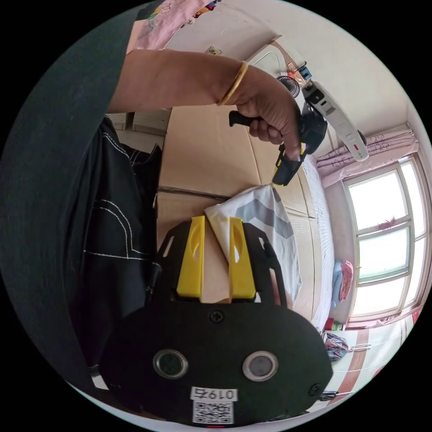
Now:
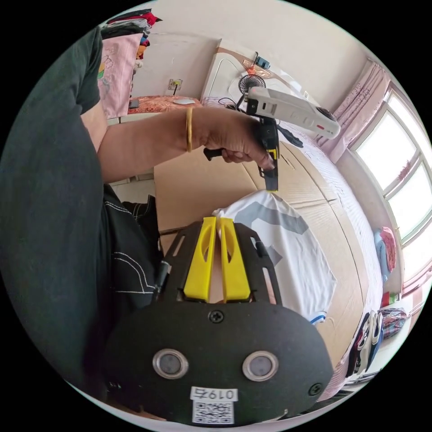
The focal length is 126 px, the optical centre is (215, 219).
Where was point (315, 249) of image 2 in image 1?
[293, 255]
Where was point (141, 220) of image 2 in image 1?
[137, 168]
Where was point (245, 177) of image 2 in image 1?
[253, 168]
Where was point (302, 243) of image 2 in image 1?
[285, 247]
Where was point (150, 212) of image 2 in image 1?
[152, 162]
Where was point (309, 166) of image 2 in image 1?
[303, 180]
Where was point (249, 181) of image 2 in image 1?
[256, 174]
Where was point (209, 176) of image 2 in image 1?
[223, 151]
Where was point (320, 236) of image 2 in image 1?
[296, 244]
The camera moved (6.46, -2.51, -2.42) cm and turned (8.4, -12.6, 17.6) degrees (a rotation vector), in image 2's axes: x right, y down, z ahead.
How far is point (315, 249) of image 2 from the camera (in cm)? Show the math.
Match in image 1: (293, 255)
Lens distortion: too large to triangulate
Estimated depth ≈ 33.5 cm
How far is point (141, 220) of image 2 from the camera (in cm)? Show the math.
Match in image 1: (137, 168)
Lens distortion: too large to triangulate
Estimated depth ≈ 30.3 cm
